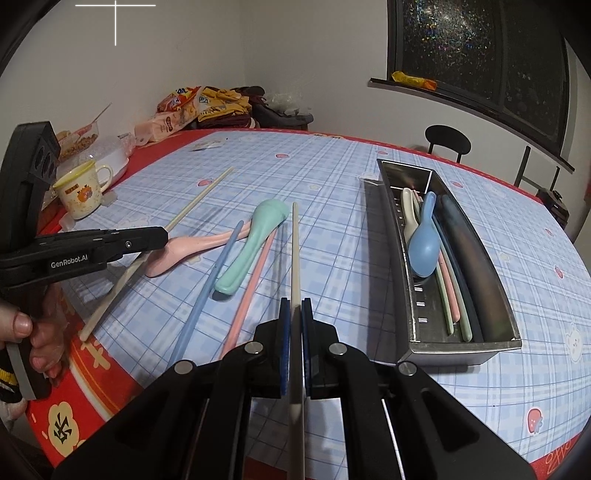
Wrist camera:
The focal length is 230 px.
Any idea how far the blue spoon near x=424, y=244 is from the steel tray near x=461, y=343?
11.0 centimetres.
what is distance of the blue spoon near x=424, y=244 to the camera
18.6 centimetres.
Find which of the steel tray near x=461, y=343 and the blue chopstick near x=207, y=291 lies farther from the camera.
The blue chopstick.
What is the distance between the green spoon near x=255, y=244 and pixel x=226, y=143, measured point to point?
41.6 centimetres.
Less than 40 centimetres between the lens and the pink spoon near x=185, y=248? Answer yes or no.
Yes.
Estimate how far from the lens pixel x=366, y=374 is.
6.5 centimetres.
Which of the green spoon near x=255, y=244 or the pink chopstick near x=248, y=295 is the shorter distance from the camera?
The pink chopstick.
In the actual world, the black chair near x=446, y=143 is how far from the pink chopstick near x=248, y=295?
116.1 centimetres.
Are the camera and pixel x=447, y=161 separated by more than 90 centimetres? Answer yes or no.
No.
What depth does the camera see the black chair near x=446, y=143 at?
84.2 centimetres.
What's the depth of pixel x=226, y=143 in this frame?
51.4 centimetres.
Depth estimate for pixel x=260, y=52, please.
99.7 centimetres.
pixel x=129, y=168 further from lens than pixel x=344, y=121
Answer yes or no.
No.
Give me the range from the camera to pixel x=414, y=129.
101.6 centimetres.
